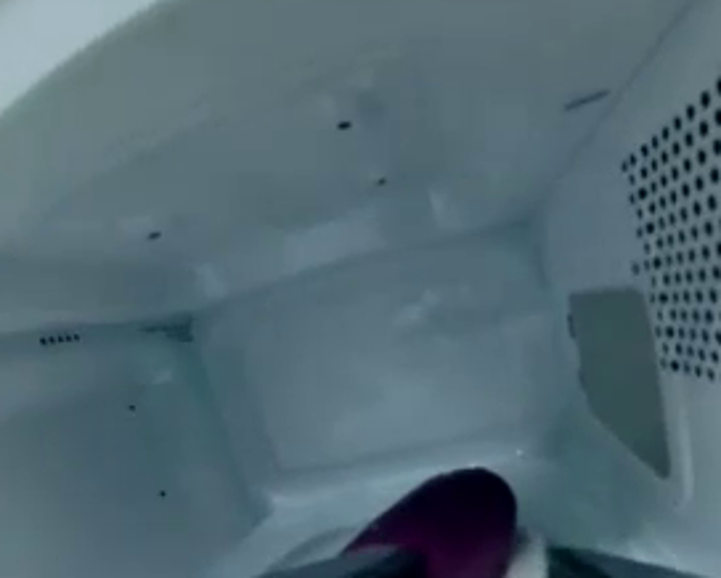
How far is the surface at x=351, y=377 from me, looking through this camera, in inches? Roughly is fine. 13
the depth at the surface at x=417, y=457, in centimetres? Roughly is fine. 30
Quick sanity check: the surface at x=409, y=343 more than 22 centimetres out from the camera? Yes
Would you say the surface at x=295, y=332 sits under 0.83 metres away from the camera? Yes
